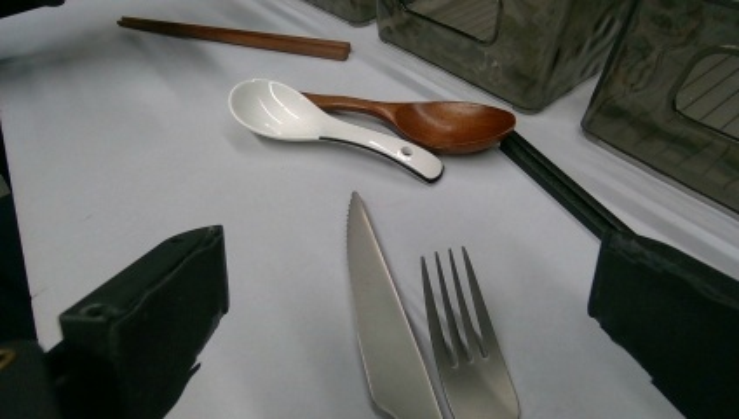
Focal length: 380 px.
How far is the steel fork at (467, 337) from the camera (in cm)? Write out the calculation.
Physical size ≈ 2.3 cm
Endpoints: (434, 349), (492, 329)
Size in pixels = √((492 - 434)² + (349 - 329)²) = 61 px
Depth = focal length × physical size / size in pixels = 380 × 2.3 / 61 = 14.3 cm
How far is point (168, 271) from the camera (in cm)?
6.3
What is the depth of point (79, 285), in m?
0.174
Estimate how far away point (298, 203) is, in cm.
19.4
